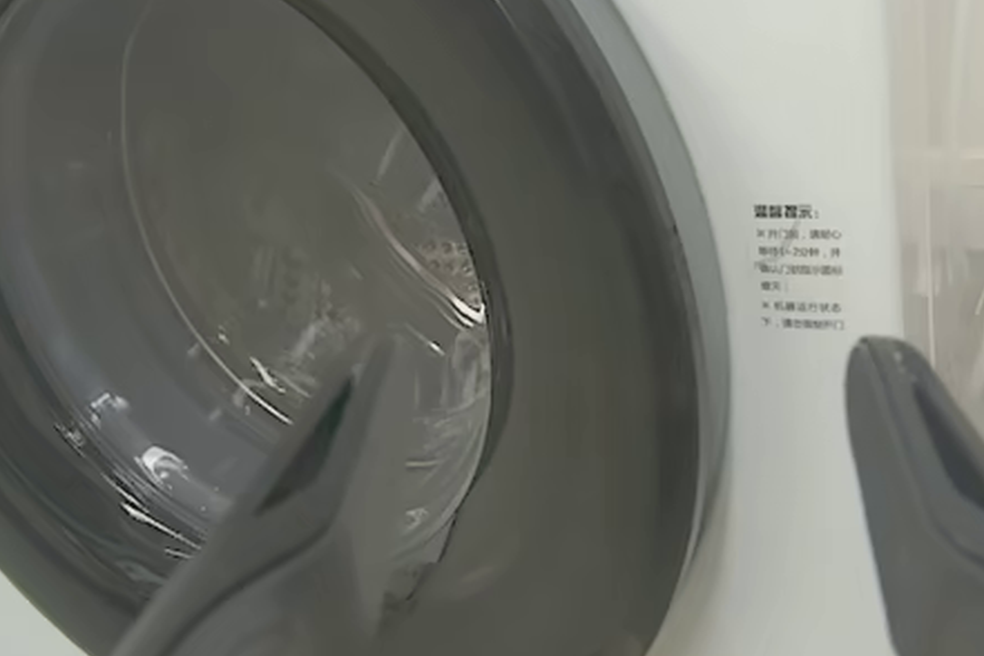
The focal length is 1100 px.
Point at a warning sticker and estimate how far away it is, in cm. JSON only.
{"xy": [804, 253], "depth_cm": 35.4}
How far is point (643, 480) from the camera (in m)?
0.365
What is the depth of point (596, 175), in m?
0.333
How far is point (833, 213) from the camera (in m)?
0.346
